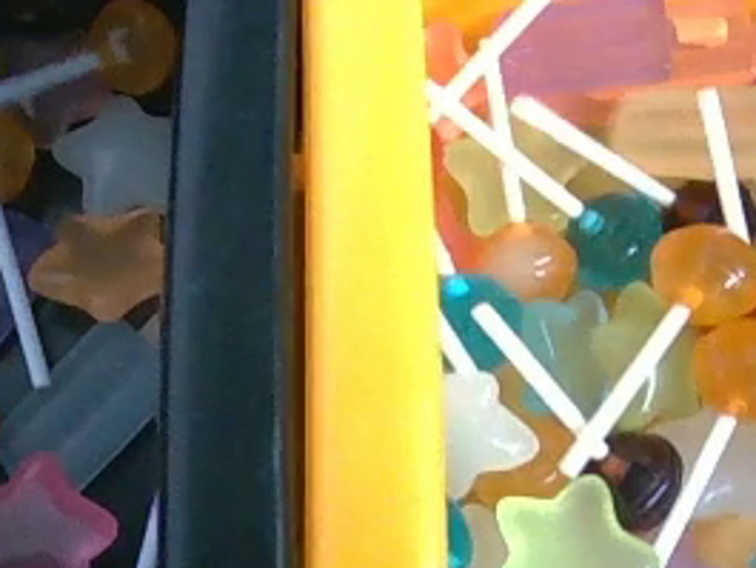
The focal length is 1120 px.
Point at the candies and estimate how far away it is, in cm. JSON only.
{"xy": [711, 398], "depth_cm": 15.0}
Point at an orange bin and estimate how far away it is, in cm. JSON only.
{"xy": [355, 241], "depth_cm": 8.8}
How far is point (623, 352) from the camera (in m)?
0.152
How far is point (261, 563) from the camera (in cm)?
8.2
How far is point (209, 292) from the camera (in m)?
0.089
